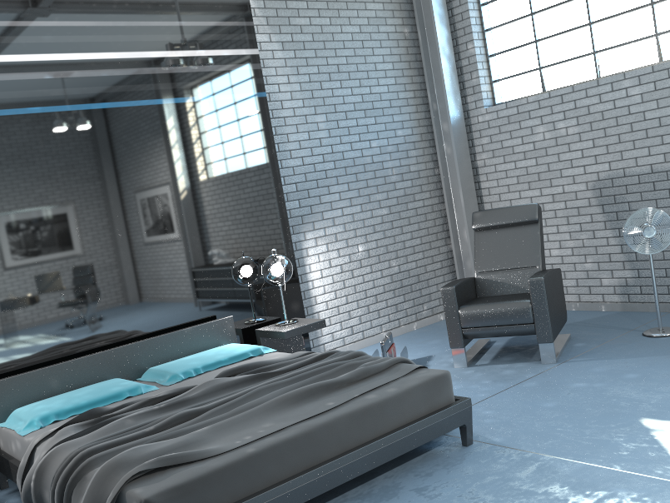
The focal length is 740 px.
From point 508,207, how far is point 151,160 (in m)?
2.83

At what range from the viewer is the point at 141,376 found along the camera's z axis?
5114mm

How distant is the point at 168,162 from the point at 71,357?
5.21 feet

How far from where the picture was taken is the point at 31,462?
3.83m

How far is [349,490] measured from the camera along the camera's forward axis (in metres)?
3.63

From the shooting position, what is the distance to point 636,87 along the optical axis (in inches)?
241

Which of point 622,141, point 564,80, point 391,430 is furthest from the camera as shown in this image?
point 564,80

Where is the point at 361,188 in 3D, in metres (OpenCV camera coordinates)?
(0.25, -0.58, 6.89)

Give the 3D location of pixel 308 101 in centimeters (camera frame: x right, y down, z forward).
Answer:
(-24, -133, 655)

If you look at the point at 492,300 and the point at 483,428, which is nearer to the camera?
the point at 483,428

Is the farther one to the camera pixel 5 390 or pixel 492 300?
pixel 492 300

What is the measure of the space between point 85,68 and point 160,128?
674 millimetres

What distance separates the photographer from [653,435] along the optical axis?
373cm

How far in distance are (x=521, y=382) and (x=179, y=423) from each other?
239 centimetres

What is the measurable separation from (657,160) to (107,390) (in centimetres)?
459

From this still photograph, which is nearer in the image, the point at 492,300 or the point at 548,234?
the point at 492,300

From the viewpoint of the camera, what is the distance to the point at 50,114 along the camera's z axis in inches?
194

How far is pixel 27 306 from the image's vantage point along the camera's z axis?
4.79 metres

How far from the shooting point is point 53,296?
16.1ft

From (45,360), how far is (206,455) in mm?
2195

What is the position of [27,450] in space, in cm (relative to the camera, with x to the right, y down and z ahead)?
(-164, 106, 384)

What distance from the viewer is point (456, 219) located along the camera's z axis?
24.7 feet

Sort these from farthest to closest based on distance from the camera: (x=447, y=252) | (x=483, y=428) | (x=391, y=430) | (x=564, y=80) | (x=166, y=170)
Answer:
(x=447, y=252)
(x=564, y=80)
(x=166, y=170)
(x=483, y=428)
(x=391, y=430)
